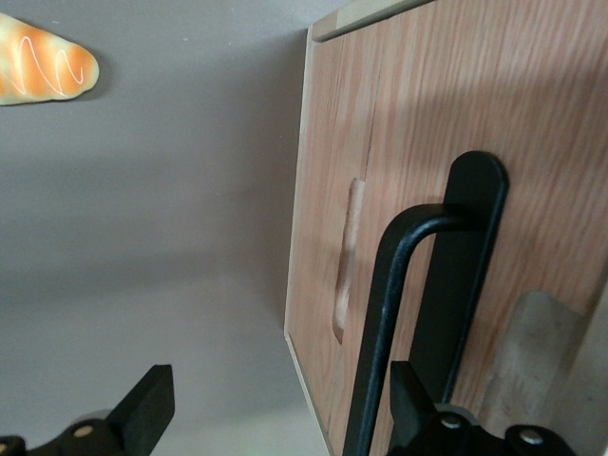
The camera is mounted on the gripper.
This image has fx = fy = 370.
For the reddish-wood cabinet located at 475,115 versus the point at 572,317, the deeper object is the reddish-wood cabinet located at 475,115.
For the point at 226,414 versus the point at 47,370, the deeper object is the point at 226,414.
For the point at 364,375 versus the point at 87,115, the deeper object is the point at 87,115.
For the point at 173,347 versus the point at 206,137, the deeper object is the point at 173,347.
The Euclidean distance from the point at 173,347 to the reddish-wood cabinet located at 475,115 measures 0.393 m.
Measured point to point, the point at 47,370 and the point at 226,414 are 0.211 m apart.
